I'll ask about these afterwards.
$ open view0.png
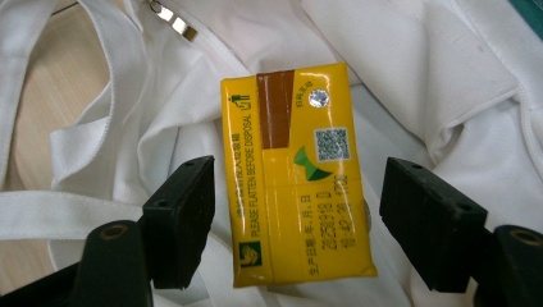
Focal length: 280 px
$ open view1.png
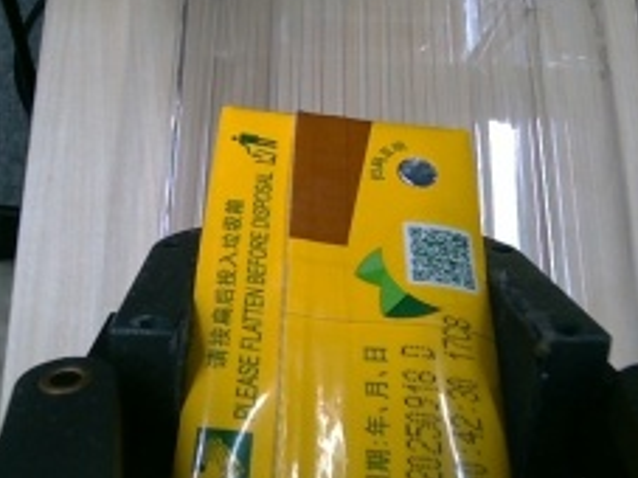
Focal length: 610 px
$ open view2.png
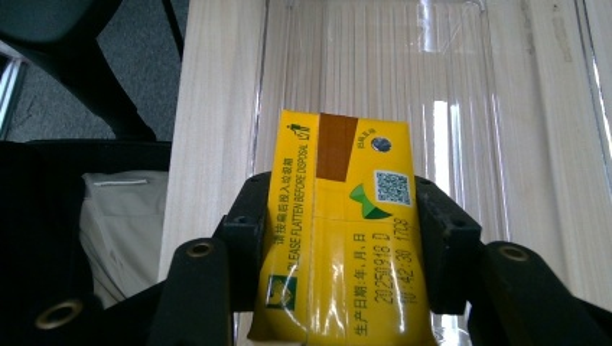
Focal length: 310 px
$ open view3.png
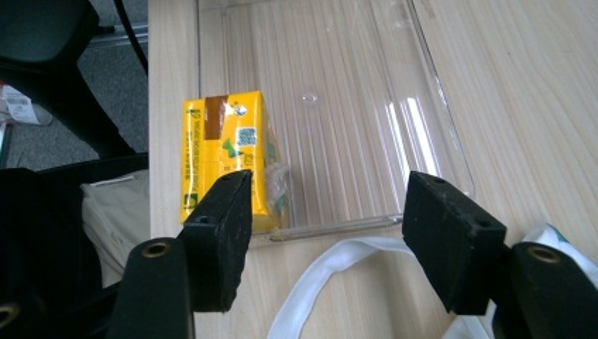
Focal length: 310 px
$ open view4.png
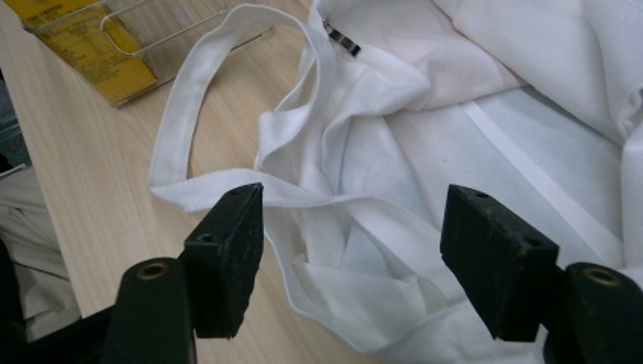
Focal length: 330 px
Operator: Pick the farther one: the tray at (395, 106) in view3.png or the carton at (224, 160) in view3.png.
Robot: tray
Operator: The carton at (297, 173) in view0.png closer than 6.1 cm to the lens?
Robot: No
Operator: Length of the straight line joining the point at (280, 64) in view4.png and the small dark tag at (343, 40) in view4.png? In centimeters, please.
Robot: 5.9
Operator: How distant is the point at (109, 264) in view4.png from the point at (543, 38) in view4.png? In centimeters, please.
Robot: 31.9
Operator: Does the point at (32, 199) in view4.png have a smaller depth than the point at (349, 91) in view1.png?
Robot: No
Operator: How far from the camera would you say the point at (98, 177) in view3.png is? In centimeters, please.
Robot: 46.5
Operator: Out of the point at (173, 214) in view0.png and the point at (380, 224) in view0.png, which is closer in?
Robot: point at (173, 214) in view0.png
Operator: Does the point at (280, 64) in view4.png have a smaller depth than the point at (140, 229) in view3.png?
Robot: Yes
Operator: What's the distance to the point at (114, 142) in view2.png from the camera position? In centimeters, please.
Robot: 41.9
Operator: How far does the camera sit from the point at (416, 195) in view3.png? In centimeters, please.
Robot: 9.3
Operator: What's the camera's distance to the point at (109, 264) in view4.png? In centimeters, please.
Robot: 21.1
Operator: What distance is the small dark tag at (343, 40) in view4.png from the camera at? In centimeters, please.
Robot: 23.8
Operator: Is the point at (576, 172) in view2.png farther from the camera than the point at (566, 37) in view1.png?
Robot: No
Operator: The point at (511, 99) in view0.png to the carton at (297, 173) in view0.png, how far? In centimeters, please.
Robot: 14.4
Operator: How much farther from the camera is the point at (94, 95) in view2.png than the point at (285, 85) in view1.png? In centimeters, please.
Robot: 8.1
